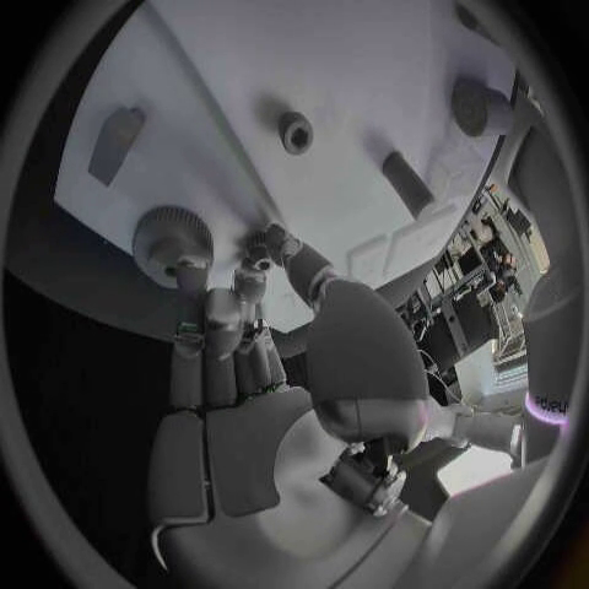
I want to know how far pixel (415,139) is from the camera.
Relative to the camera, pixel (415,139) sits at a depth of 7.3 centimetres.
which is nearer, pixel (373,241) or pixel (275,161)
Of pixel (373,241) and pixel (275,161), the camera is closer to pixel (275,161).
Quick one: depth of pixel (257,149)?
Seen from the camera, pixel (257,149) lies at a depth of 6.4 centimetres.
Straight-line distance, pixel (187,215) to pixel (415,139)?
The vector from pixel (187,215) to pixel (415,139) has a length of 15.5 centimetres.
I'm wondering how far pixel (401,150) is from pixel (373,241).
In the real scene, pixel (373,241) and pixel (401,150) are separated by 10.1 centimetres, point to point.
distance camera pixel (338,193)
Pixel (338,193) is at a depth of 9.9 centimetres.
